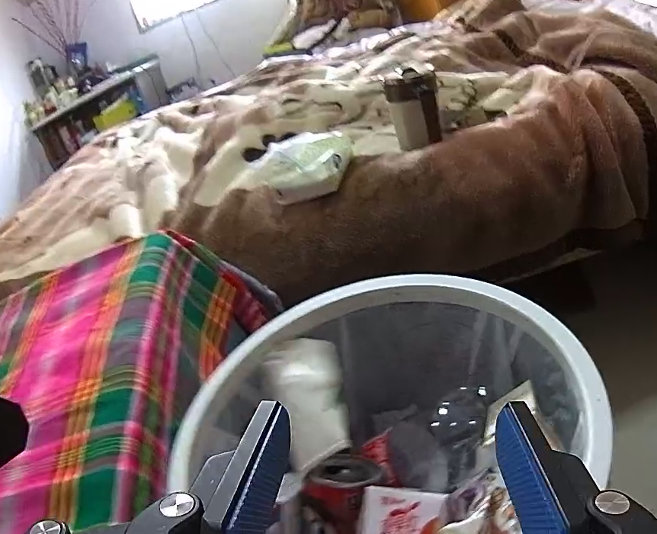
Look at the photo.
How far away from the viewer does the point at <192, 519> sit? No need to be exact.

In this image, the depth of the point at <192, 519> is roughly 7 cm.

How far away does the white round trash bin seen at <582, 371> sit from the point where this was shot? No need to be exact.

The distance between the camera and the white round trash bin seen at <582, 371> comes out to 21 cm.

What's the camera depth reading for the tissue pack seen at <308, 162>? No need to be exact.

In camera coordinates, the tissue pack seen at <308, 162> has a depth of 64 cm.

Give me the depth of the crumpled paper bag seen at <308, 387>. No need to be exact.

The scene depth at the crumpled paper bag seen at <308, 387> is 28 cm.

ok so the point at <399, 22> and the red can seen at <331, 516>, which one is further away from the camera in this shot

Of the point at <399, 22> and the red can seen at <331, 516>, the one with the larger depth is the point at <399, 22>.

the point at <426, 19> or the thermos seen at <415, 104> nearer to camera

In this photo, of the point at <426, 19> and the thermos seen at <415, 104>, the one closer to the camera is the thermos seen at <415, 104>.

